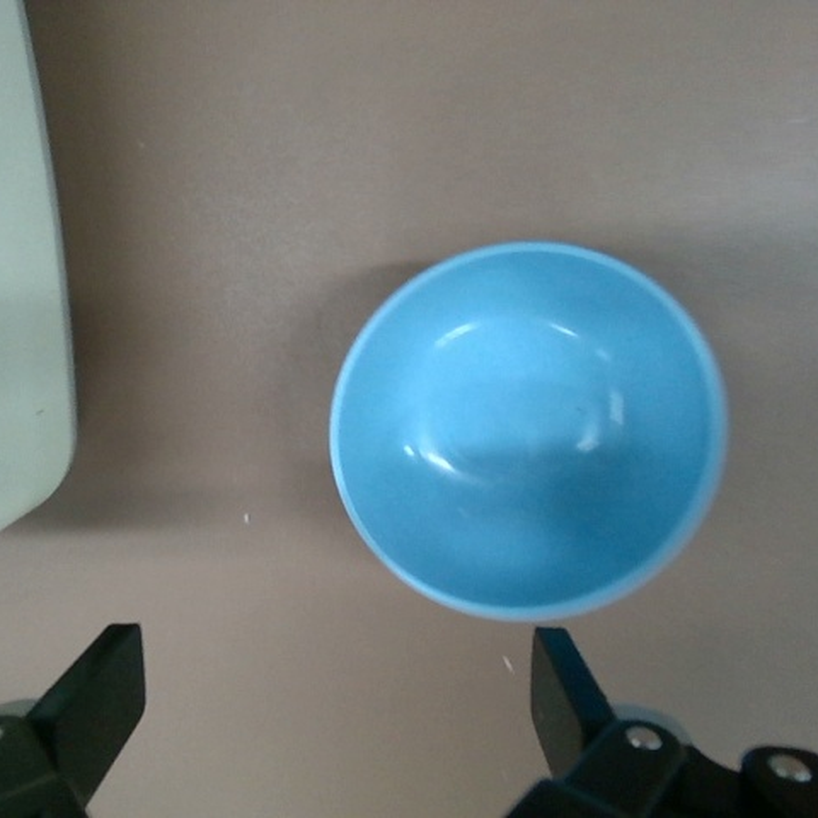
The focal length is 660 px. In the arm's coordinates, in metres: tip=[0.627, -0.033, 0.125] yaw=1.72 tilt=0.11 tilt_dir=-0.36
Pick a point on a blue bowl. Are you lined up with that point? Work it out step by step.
Blue bowl: at (530, 401)
Spot straight below the gripper: (370, 505)
Error right in the picture ≈ 0.066 m
Error up in the picture ≈ 0.048 m
Picture right, in the arm's axes = (cos(yaw), sin(yaw)) = (cos(1.72), sin(1.72)) = (-0.149, 0.989)
Picture up, in the arm's axes = (-sin(yaw), cos(yaw)) = (-0.989, -0.149)
Move = error right × picture right + error up × picture up = 0.066 × (-0.149, 0.989) + 0.048 × (-0.989, -0.149) = (-0.057, 0.058) m
Target = tip + move = (0.627, -0.033) + (-0.057, 0.058) = (0.570, 0.025) m
Length of the move = √((-0.057)² + 0.058²) = 0.081 m
Lined up (within 0.02 m)? 0.081 ≥ 0.02, so no
